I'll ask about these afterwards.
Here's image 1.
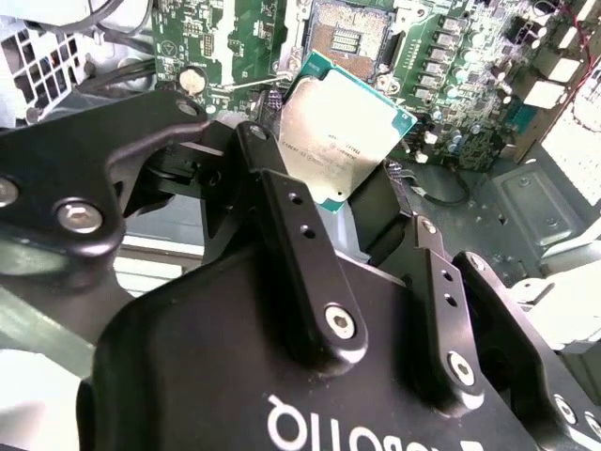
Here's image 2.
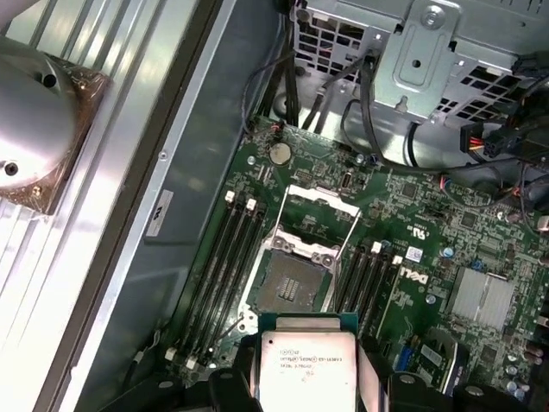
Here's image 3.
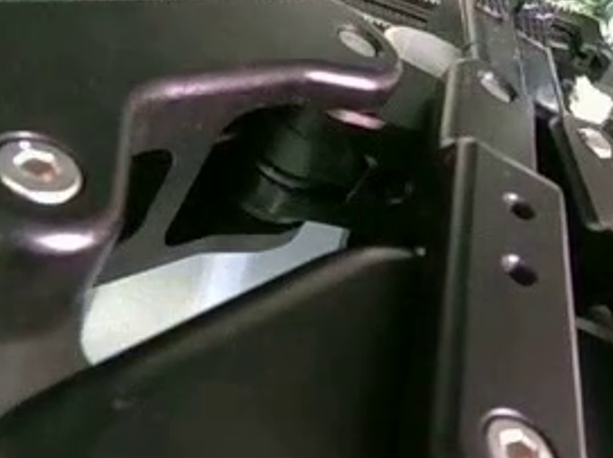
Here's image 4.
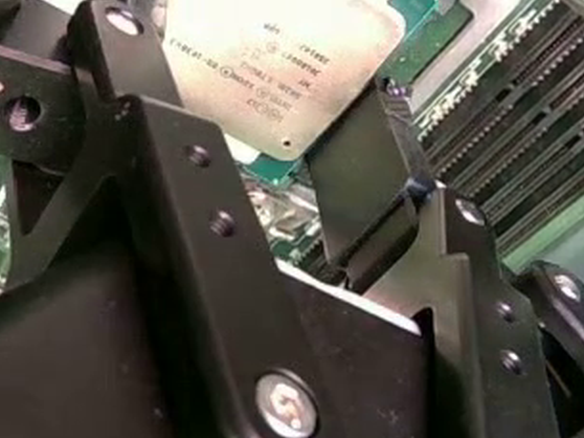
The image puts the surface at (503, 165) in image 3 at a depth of eleven centimetres.
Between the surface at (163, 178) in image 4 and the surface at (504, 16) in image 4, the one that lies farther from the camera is the surface at (504, 16) in image 4.
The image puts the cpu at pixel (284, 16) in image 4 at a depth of fourteen centimetres.
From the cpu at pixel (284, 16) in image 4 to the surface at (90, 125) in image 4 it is six centimetres.
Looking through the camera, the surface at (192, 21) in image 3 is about eleven centimetres away.
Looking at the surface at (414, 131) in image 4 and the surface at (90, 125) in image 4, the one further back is the surface at (414, 131) in image 4.
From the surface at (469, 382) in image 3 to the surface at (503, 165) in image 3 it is four centimetres.
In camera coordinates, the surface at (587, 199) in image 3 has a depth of twelve centimetres.
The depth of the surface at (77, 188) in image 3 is eight centimetres.
